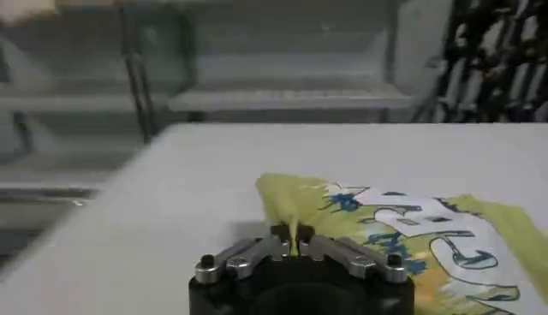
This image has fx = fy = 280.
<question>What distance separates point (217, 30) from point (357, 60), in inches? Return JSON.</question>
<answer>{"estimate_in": 25.3}</answer>
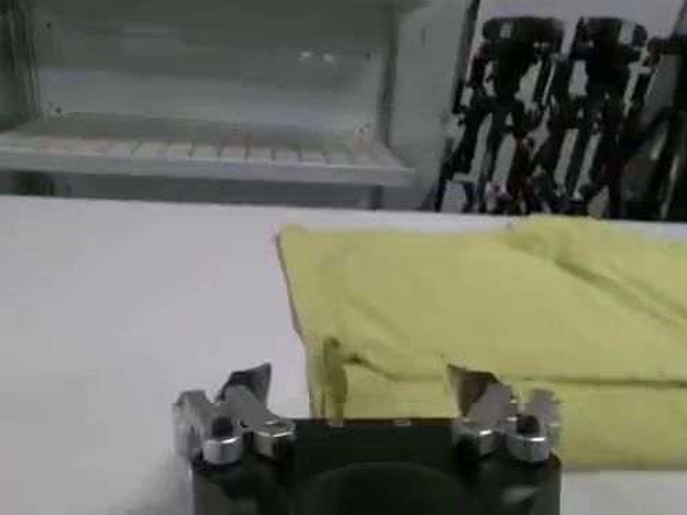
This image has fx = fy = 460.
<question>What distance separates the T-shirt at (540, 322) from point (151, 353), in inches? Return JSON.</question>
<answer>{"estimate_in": 10.6}</answer>
